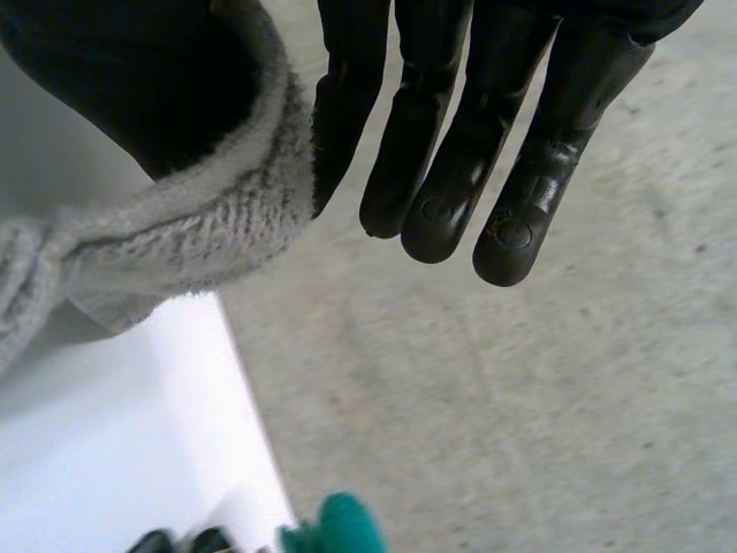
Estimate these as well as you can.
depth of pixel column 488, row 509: 23 inches.
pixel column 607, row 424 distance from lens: 22 inches.
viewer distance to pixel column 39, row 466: 11 inches.
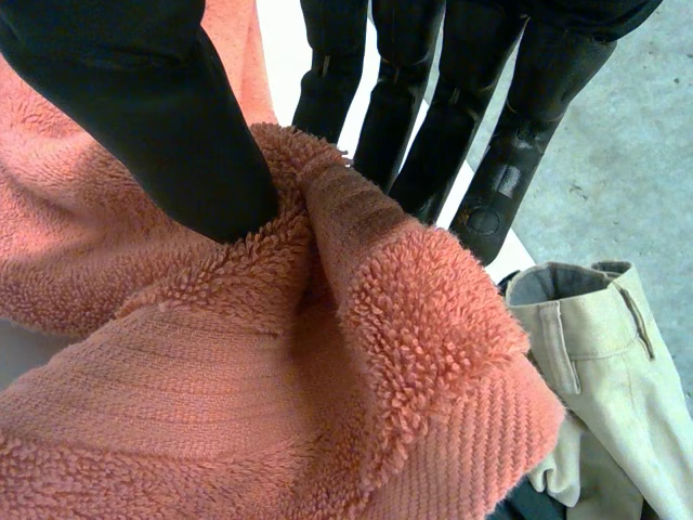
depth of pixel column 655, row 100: 21 inches.
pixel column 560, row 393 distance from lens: 10 inches.
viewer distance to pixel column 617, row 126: 22 inches.
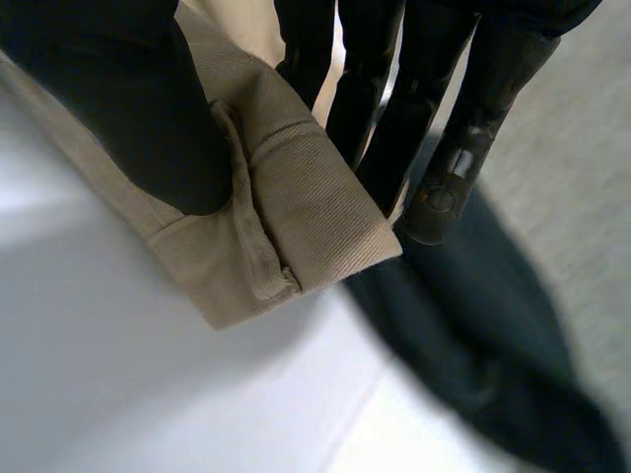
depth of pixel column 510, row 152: 22 inches.
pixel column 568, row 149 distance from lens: 21 inches.
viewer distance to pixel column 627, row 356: 22 inches.
